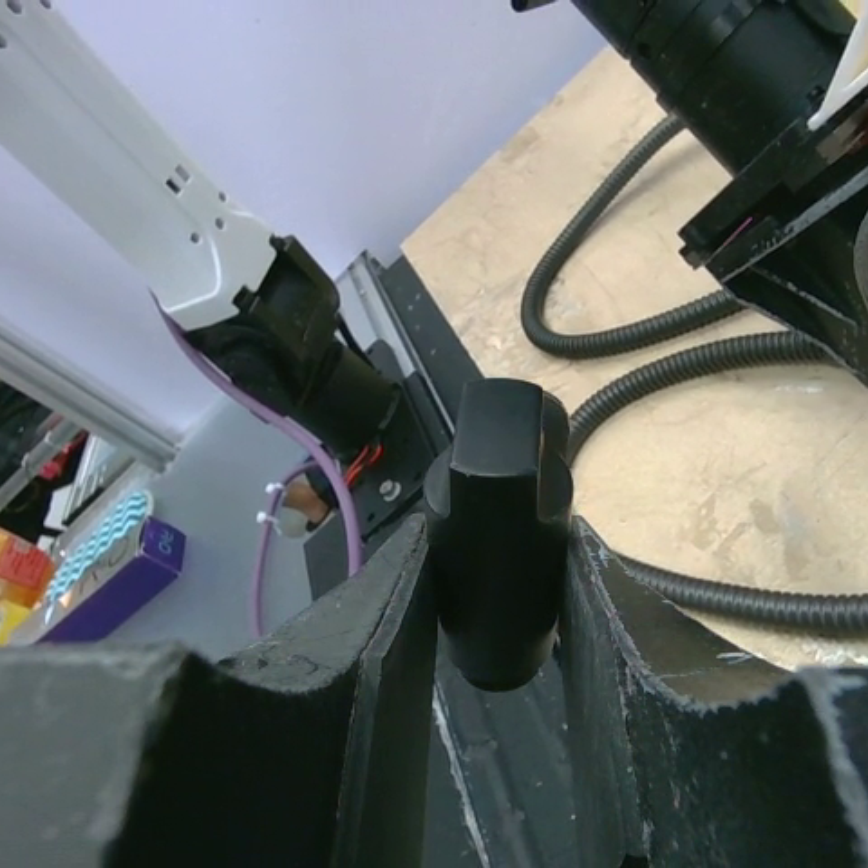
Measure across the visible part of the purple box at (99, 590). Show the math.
Physical size ≈ 5.1 cm
Edge pixels: (85, 573), (124, 620)
Size in the image = √((124 - 85)² + (620 - 573)²) = 61 px
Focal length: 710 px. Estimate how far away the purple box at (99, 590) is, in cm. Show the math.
Distance from the camera = focal length × physical size / size in the image = 710 × 5.1 / 61 = 59.4 cm
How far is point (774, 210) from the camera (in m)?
0.23
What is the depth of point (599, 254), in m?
0.48
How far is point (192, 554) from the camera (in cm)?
58.8
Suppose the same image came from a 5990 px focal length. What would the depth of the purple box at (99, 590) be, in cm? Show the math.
Distance from the camera = focal length × physical size / size in the image = 5990 × 5.1 / 61 = 500.8 cm
